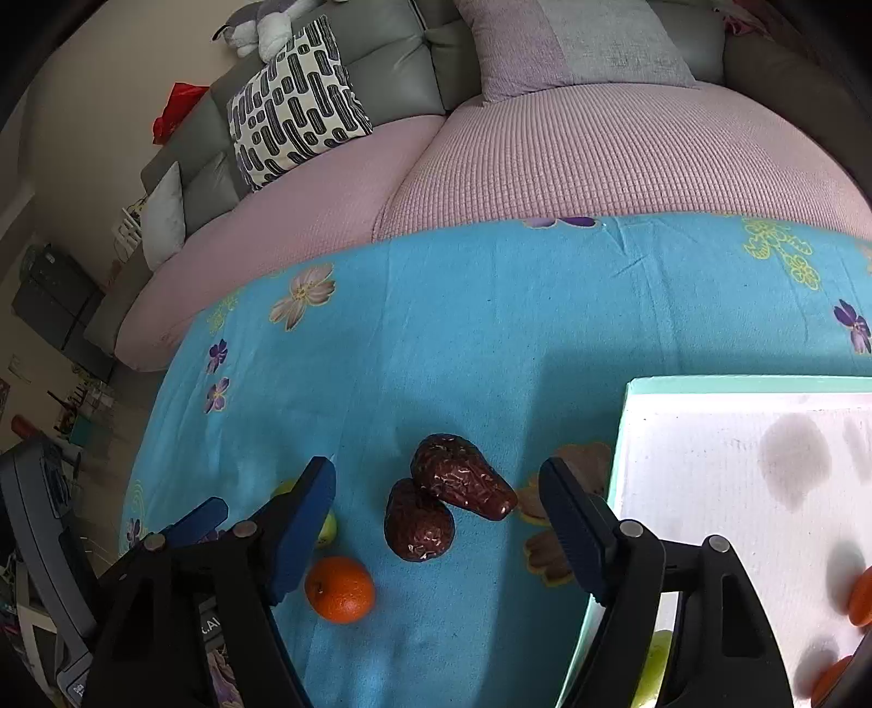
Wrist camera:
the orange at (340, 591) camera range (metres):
0.136
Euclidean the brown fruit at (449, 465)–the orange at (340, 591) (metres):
0.086
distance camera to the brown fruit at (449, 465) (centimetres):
15.0
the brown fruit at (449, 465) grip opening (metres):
0.028
